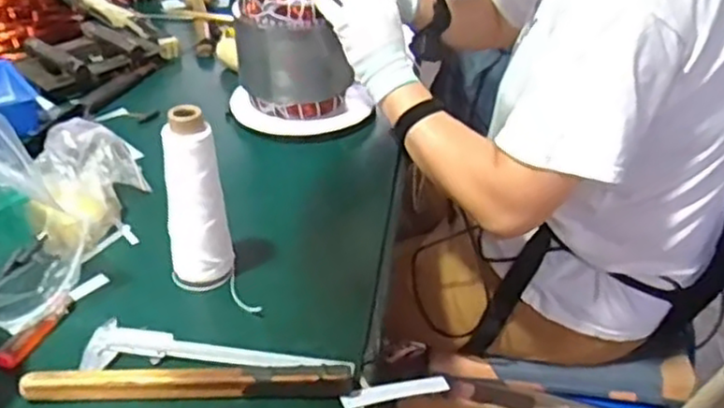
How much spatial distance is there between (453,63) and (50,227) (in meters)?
1.38

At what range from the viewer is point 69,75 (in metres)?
1.03

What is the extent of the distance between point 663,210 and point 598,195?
0.08 meters

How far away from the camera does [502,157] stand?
783 mm

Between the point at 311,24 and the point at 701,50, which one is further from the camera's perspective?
the point at 311,24

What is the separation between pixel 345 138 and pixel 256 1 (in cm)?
20.7

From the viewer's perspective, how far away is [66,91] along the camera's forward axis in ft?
3.44

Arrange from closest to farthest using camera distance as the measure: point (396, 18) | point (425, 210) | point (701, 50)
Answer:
point (701, 50), point (396, 18), point (425, 210)

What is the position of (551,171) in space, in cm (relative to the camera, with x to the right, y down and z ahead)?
(20.1, -3.4, 75.3)

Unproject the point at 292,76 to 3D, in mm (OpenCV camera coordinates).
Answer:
(-94, -172, 958)

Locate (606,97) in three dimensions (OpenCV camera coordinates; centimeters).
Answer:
(25.2, -11.0, 73.4)

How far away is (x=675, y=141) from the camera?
80.5 cm

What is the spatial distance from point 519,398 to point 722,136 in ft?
1.56

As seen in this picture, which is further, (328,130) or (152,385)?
(328,130)

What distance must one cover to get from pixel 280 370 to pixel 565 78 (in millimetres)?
436

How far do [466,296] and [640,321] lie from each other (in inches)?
9.31

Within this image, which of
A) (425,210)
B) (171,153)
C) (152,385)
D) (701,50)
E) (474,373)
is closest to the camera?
(152,385)

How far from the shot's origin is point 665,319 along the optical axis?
1.02 meters

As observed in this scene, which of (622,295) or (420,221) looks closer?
(622,295)

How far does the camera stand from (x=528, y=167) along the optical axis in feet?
2.50

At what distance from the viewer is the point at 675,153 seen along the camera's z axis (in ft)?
2.67

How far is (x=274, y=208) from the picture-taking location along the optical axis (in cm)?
89.6

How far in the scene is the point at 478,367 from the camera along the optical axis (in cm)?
102.2
